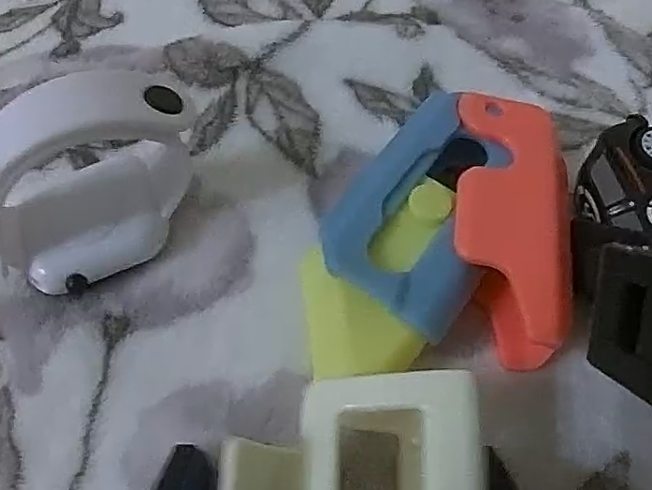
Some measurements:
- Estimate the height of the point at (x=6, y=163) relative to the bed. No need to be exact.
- It's 4 centimeters up.
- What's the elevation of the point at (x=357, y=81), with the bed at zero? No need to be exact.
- It's 0 centimeters up.
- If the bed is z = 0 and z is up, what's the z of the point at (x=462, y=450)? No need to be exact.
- Its height is 3 centimeters.
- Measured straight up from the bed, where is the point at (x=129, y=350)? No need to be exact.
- It's 0 centimeters up.
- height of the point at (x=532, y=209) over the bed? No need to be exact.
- Its height is 2 centimeters.
